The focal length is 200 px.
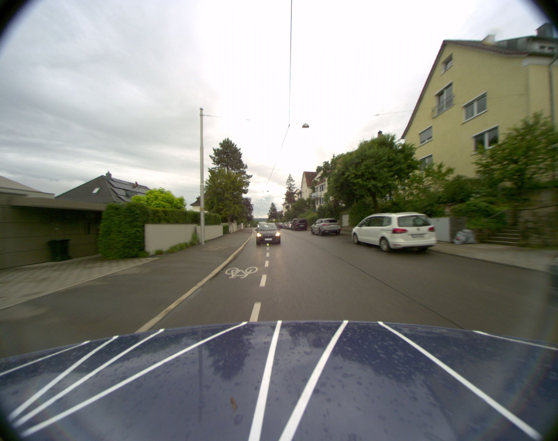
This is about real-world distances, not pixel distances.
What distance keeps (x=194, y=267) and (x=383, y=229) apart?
785cm

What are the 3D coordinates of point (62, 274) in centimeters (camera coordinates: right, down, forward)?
(-681, 163, 615)

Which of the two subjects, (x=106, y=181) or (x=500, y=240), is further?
(x=106, y=181)

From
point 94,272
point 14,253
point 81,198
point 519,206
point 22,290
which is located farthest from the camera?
point 81,198

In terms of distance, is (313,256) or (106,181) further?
(106,181)

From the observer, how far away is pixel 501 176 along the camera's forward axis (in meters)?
10.6

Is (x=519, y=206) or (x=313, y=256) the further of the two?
(x=519, y=206)

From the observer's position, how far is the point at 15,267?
7102 mm

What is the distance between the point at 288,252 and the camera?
10.1 m

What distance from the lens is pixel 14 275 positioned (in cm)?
639

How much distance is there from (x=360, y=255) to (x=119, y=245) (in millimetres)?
9975

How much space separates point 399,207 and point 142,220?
60.1 ft

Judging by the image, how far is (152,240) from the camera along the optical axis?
858 cm

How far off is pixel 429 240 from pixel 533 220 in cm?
396

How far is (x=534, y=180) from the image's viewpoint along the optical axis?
1040cm

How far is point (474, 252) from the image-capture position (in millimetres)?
7689

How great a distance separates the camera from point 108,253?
312 inches

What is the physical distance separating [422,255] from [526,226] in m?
4.13

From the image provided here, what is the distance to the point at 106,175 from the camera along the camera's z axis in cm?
3039

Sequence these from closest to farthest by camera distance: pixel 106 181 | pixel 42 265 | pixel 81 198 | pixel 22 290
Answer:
pixel 22 290
pixel 42 265
pixel 81 198
pixel 106 181

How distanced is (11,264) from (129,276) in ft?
17.4

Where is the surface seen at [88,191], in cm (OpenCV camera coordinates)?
(-2796, -460, 2859)

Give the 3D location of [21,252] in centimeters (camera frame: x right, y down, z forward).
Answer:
(-957, 109, 726)
